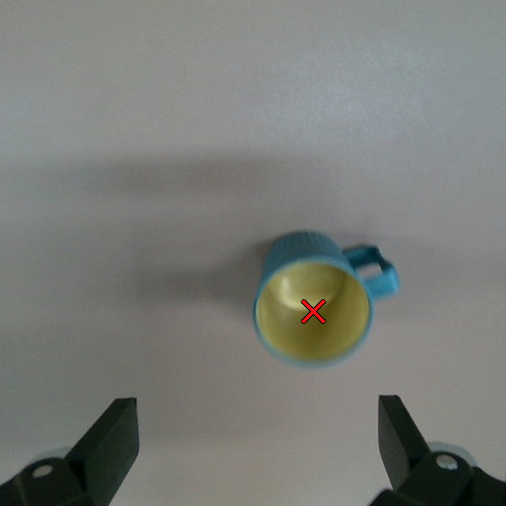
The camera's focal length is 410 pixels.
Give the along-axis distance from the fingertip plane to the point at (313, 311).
206 mm
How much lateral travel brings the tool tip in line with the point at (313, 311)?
38 mm right
